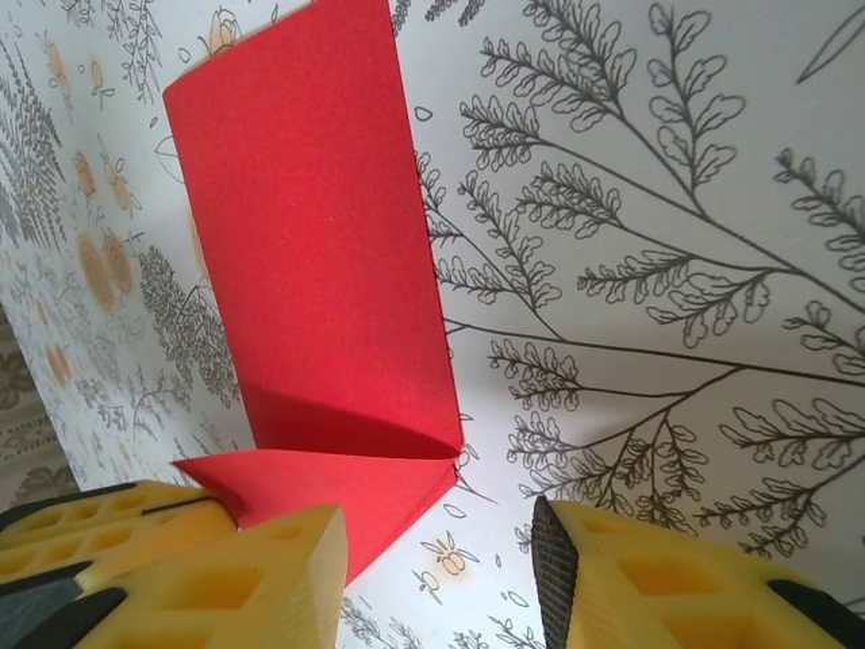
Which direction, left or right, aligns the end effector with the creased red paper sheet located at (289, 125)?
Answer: left
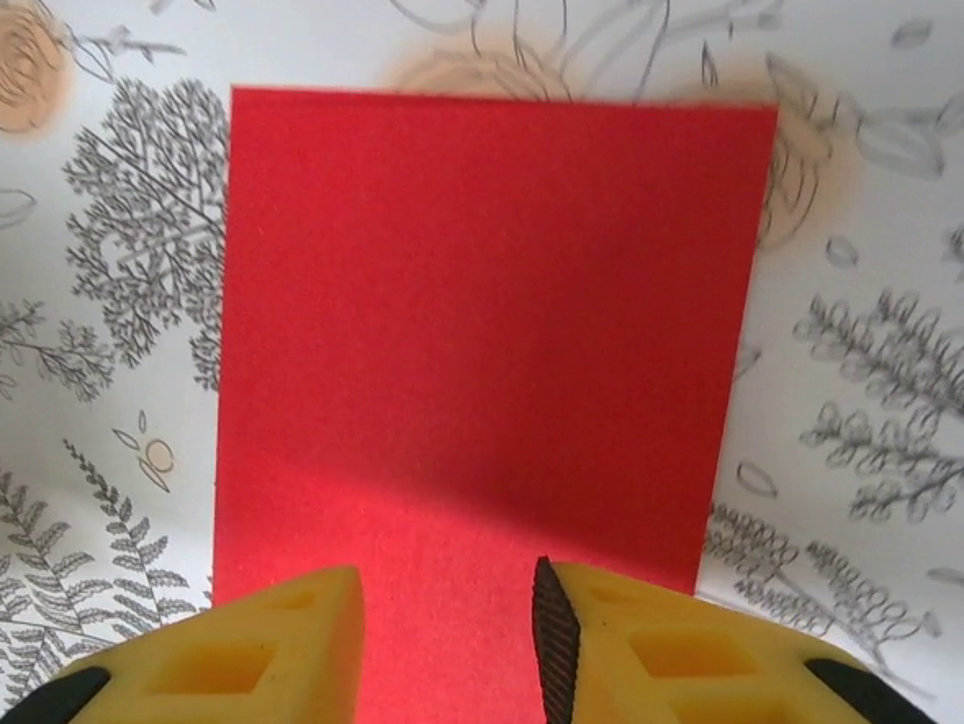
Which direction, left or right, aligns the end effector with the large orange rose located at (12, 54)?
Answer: left
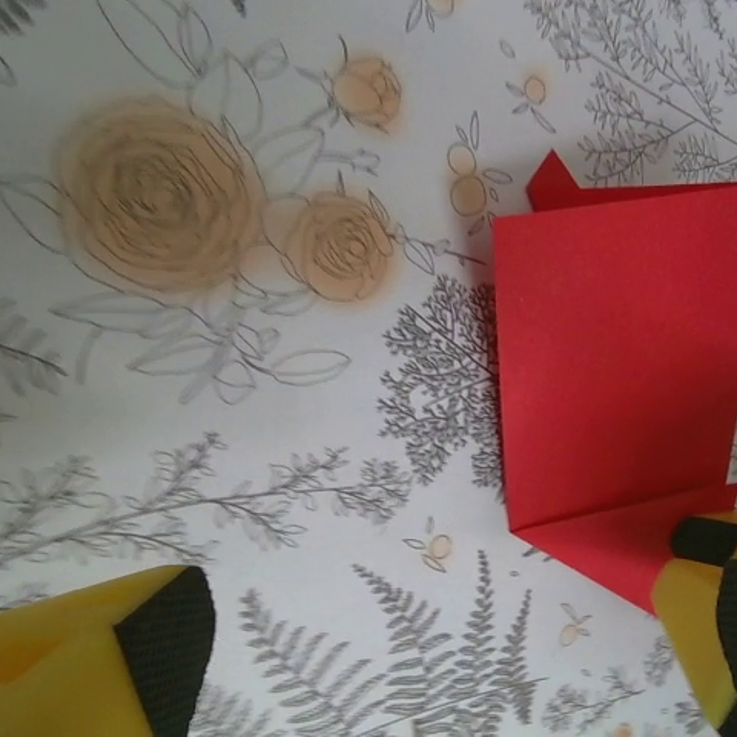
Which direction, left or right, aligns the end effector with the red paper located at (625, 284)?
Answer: right
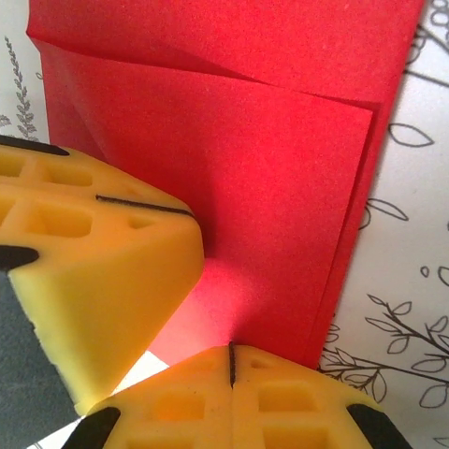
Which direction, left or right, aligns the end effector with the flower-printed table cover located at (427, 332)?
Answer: right
